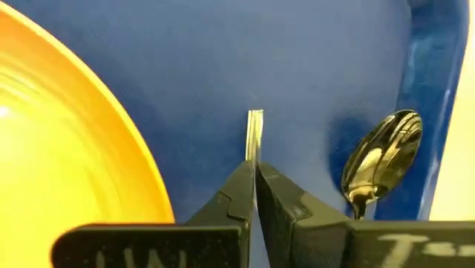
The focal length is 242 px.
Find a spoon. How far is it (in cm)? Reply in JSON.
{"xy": [382, 161], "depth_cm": 13.9}
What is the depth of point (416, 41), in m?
0.153
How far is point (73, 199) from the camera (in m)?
0.119
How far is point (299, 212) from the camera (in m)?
0.063
